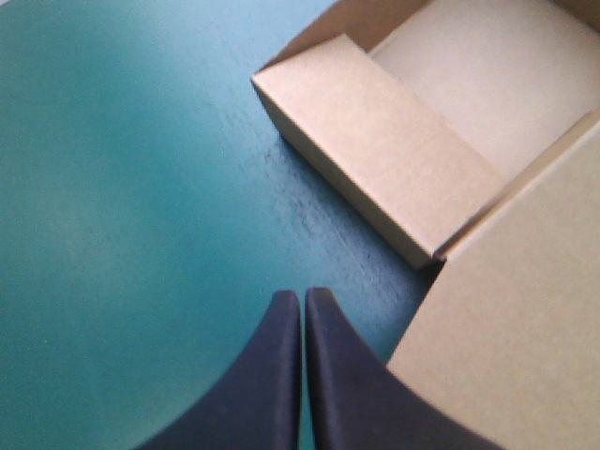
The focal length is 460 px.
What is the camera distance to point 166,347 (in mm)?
351

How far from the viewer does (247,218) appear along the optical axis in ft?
1.207

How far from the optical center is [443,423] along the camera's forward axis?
63 millimetres

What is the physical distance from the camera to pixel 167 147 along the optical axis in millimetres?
399

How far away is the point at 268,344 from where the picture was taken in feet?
0.293

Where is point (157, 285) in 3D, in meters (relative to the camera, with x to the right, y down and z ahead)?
(-0.110, 0.066, 0.367)

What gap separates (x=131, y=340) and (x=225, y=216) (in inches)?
4.67

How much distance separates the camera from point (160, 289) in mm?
365

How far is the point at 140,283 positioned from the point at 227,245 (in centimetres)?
7.6

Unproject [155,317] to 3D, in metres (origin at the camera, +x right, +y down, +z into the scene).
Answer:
(-0.109, 0.089, 0.360)

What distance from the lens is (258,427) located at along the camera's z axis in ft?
0.206

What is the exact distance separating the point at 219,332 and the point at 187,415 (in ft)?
0.950

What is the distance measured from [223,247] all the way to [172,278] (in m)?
0.047

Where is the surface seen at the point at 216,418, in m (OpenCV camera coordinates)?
(-0.011, 0.031, 0.066)

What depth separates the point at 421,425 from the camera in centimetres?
6.2

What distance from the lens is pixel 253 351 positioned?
0.088 m
